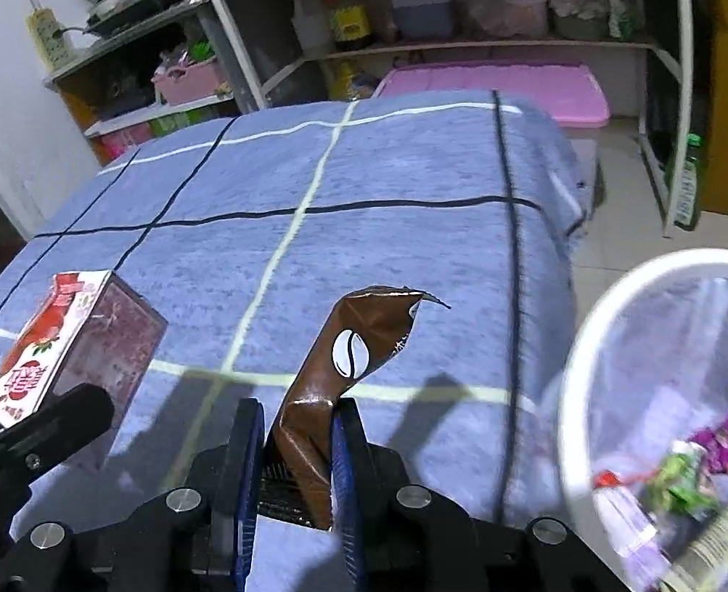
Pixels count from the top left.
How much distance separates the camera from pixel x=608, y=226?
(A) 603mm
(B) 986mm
B
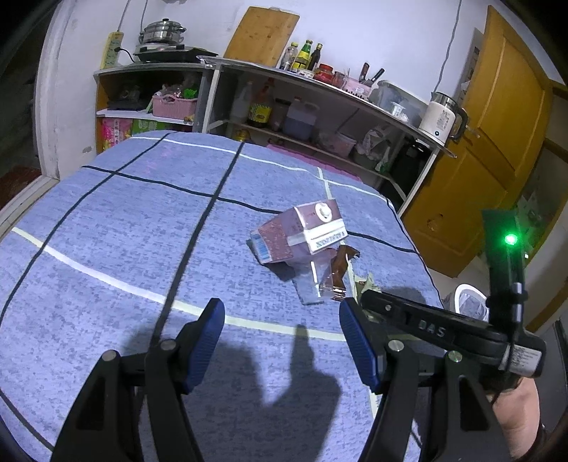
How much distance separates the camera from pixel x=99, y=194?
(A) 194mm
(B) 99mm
A
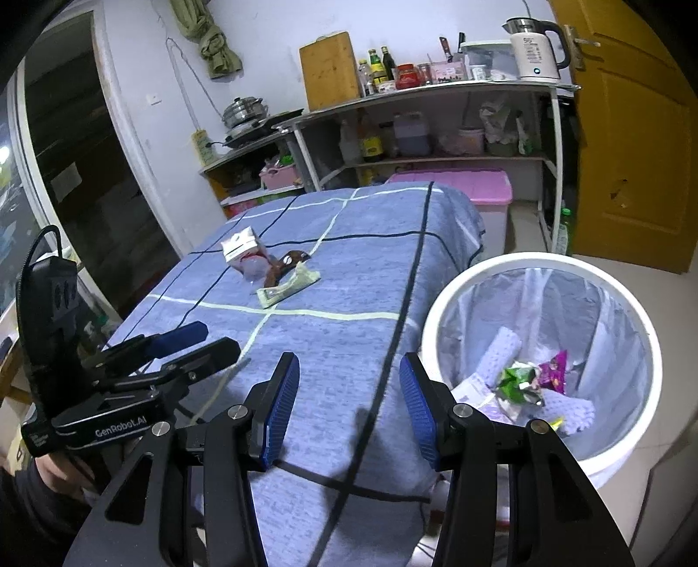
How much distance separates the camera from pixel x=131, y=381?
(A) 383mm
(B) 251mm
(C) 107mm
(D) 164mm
C
